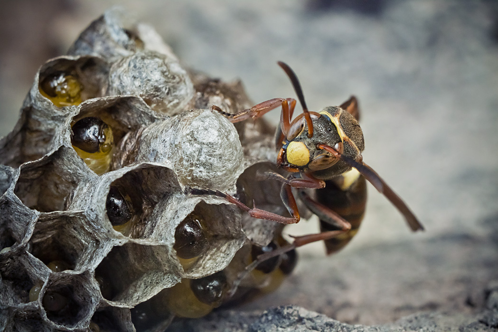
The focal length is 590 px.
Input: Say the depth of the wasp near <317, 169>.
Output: 0.036 m.
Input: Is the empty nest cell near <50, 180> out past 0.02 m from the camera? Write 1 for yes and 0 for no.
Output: 1
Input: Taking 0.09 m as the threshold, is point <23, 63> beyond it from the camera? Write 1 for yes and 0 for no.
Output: 0
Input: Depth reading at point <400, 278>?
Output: 0.048 m.
